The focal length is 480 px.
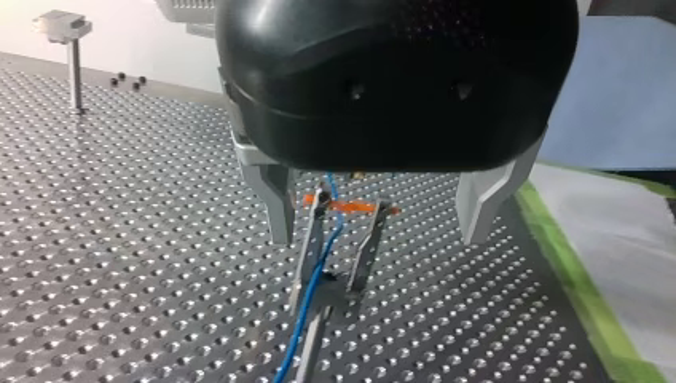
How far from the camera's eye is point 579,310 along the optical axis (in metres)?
0.452

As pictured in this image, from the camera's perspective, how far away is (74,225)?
401 mm

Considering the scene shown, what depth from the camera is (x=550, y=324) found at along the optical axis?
423 millimetres

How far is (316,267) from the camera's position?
0.210 meters

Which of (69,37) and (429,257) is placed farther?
(69,37)

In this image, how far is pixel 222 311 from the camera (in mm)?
352

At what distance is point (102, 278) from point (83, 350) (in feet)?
0.216

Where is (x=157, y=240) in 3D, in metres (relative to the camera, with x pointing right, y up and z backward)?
(-0.156, -0.028, -0.407)

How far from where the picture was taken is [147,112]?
0.622m

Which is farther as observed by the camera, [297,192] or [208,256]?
[297,192]

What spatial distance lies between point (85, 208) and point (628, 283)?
1.788ft

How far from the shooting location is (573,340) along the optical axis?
41.1 centimetres

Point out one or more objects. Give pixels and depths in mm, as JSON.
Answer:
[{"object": "clip", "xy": [370, 243], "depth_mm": 204}]

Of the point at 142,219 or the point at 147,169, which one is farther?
the point at 147,169

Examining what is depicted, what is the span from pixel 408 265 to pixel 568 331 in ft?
0.482

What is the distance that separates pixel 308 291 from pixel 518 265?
351 millimetres

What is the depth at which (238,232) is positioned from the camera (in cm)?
44.4

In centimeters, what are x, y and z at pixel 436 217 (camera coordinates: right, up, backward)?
(10.4, -1.3, -54.3)
